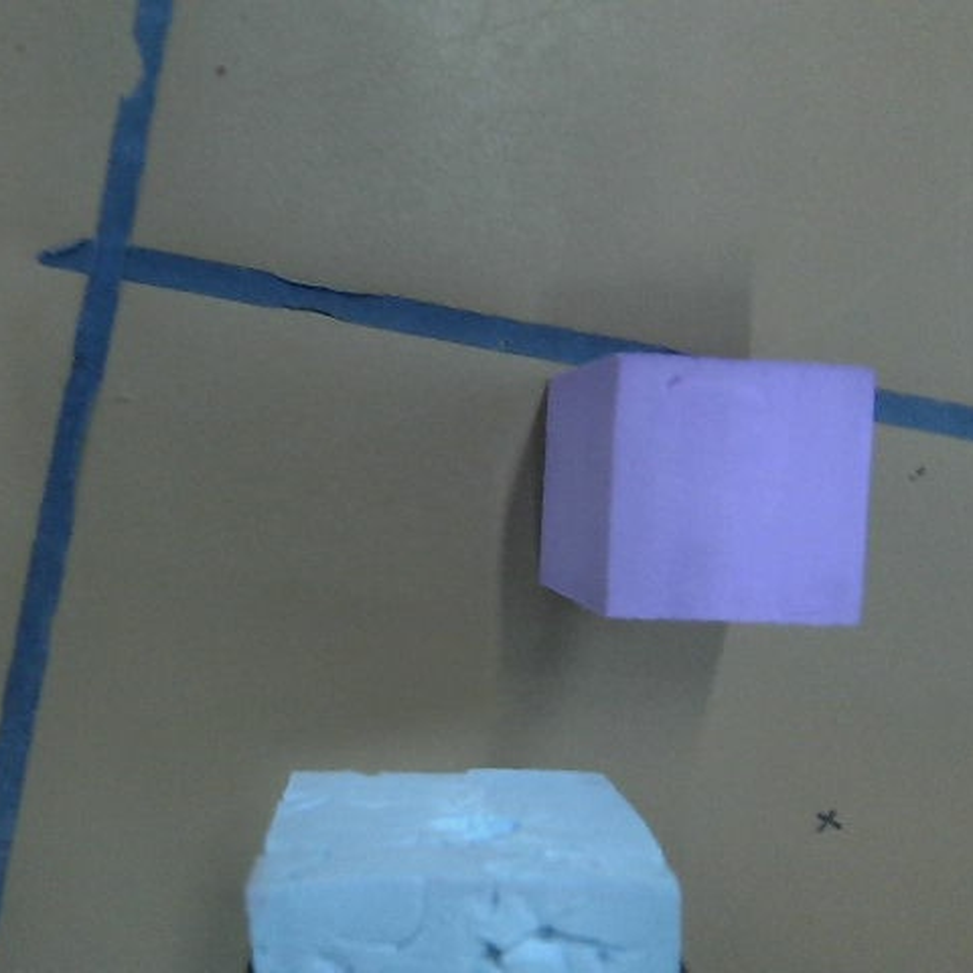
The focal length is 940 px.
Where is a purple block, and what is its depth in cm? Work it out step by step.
Location: (706, 487)
Edges: (546, 481), (868, 497)
Span in the image = √((868 − 546)² + (497 − 481)²) = 322 px
True span ≈ 7.8 cm
Distance from the camera = focal length × true span ÷ span in the image = 940 × 7.8 ÷ 322 = 22.8 cm
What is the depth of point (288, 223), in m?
0.262
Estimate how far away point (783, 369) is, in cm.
21.1
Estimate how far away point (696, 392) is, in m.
0.210
